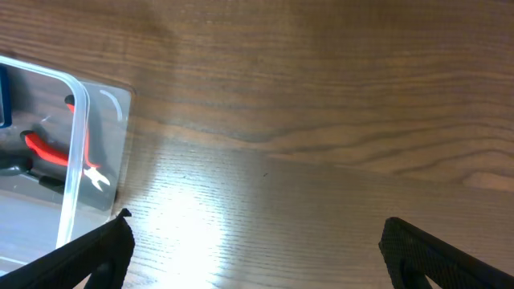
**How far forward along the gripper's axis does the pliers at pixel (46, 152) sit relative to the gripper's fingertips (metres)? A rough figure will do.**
Approx. 0.19 metres.

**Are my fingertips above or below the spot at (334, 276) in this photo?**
Above.

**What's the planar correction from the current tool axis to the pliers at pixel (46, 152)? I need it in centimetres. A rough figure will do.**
24 centimetres to the left and 6 centimetres down.

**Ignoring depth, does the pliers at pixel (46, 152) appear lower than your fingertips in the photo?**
No.

